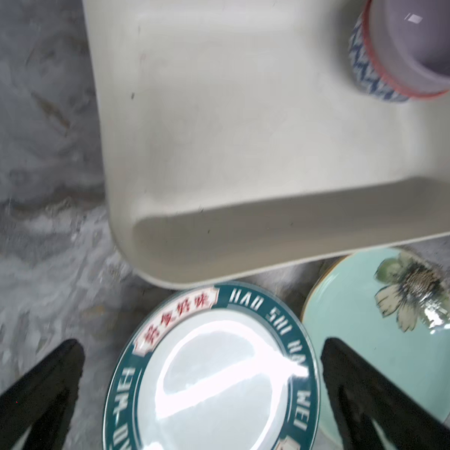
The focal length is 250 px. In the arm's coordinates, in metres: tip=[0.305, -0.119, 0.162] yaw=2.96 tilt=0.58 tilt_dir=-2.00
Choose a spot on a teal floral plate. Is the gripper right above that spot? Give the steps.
Teal floral plate: pixel (380, 302)
Where the gripper would land: (179, 294)
Error right in the image ~ 0.227 m
Error up in the image ~ -0.026 m
Image right, in the arm's axes = (cos(yaw), sin(yaw)) = (cos(2.96), sin(2.96)) = (-0.984, 0.181)
Image up, in the arm's axes = (-sin(yaw), cos(yaw)) = (-0.181, -0.984)
Move = error right * image right + error up * image up = 0.227 * (-0.984, 0.181) + (-0.026) * (-0.181, -0.984) = (-0.219, 0.067) m
New position = tip + move = (0.305, -0.119) + (-0.219, 0.067) = (0.086, -0.052) m
Length of the move = sqrt((-0.219)**2 + 0.067**2) = 0.229 m
Lined up (within 0.02 m)? 0.229 >= 0.02, so no
